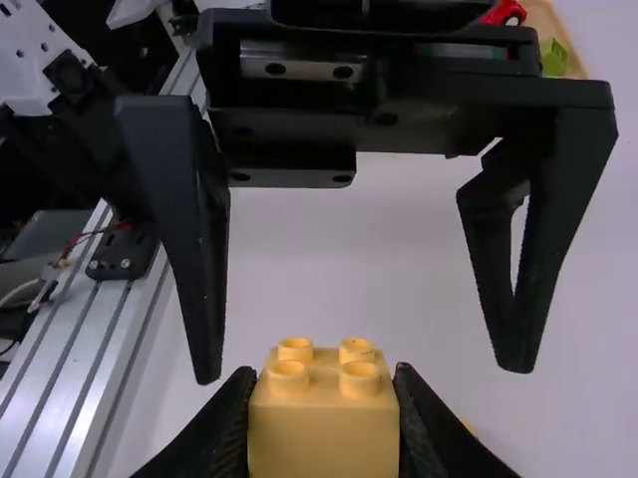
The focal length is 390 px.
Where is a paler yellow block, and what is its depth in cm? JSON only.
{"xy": [322, 405], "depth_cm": 7.9}
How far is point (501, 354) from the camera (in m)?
0.129
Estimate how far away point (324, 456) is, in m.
0.080
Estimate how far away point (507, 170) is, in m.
0.132
